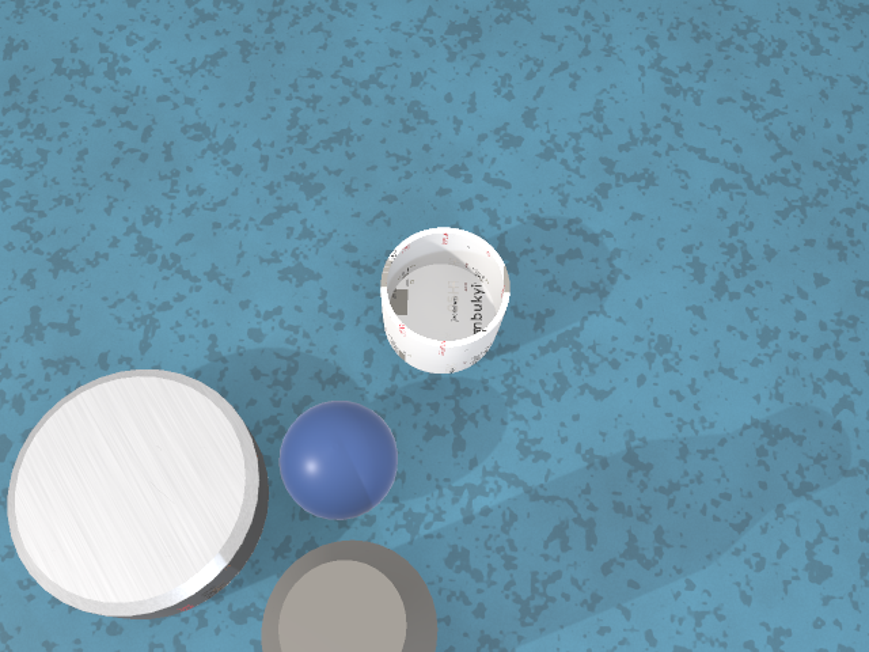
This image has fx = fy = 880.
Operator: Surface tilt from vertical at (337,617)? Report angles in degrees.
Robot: 90
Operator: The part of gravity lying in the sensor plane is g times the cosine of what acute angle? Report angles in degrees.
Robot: 69
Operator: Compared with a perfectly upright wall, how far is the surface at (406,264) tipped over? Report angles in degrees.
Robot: 1
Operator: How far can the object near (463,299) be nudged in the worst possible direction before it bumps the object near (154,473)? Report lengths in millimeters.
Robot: 64
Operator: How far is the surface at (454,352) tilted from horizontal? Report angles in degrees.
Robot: 90
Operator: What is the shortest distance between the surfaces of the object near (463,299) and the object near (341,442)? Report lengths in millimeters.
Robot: 28
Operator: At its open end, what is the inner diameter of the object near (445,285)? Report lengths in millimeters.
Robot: 44
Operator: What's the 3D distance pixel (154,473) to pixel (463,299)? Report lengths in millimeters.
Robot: 136
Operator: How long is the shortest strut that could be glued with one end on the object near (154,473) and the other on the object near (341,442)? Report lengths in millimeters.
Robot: 7
